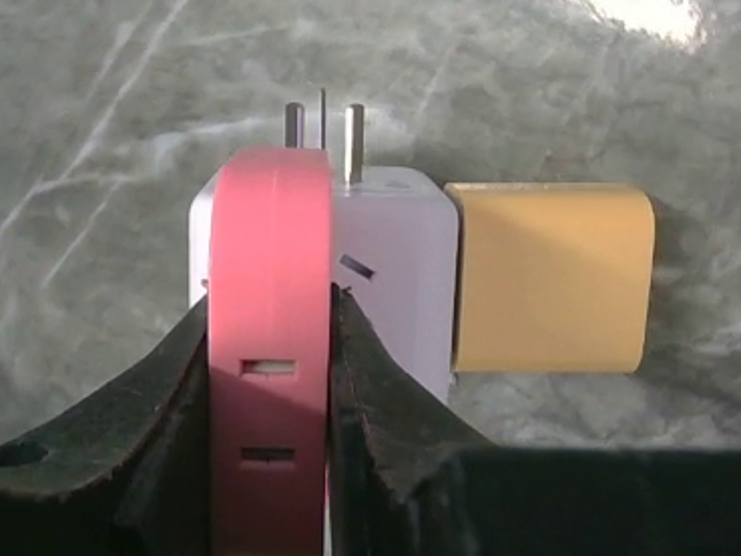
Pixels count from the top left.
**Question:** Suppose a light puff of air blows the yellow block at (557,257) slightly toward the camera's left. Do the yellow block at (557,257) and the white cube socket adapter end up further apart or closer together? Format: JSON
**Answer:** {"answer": "closer together"}

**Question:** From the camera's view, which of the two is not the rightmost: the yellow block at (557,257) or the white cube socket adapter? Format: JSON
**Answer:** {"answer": "the white cube socket adapter"}

